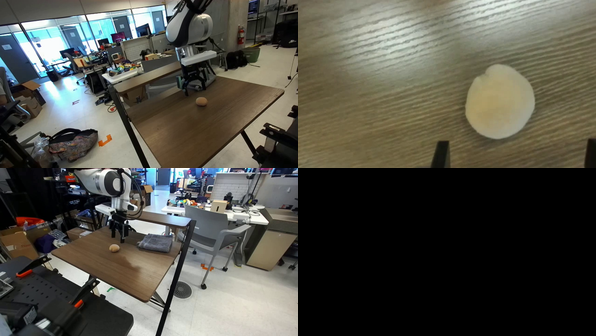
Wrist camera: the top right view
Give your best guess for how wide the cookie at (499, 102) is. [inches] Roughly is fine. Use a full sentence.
The real width of the cookie at (499, 102) is roughly 2 inches.
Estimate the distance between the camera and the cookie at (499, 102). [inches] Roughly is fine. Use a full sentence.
The cookie at (499, 102) appears at a camera distance of 8 inches.
